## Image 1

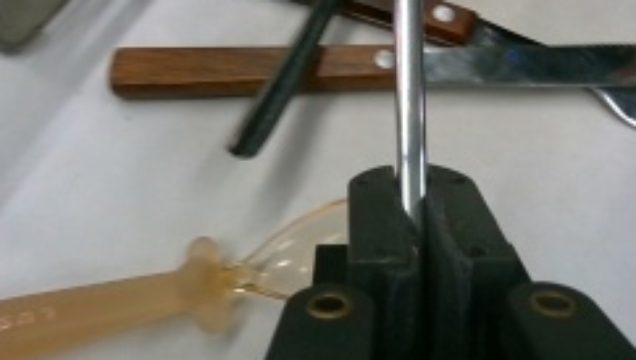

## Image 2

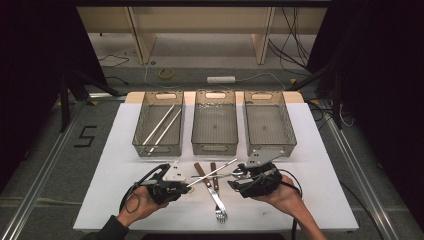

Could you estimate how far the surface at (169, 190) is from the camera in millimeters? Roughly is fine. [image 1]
179 mm.
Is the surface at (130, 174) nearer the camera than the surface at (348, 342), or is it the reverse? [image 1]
The surface at (348, 342).
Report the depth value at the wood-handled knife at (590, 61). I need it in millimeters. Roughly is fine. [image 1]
172 mm.
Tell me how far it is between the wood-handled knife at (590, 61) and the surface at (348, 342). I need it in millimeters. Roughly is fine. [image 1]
145 mm.
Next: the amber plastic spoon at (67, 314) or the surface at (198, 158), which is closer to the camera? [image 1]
The amber plastic spoon at (67, 314).
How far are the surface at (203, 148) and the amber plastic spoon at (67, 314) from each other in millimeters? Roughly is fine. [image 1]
61 mm.
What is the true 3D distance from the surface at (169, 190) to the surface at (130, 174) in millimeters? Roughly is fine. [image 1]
14 mm.
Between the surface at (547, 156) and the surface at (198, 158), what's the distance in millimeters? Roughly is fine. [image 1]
109 mm.
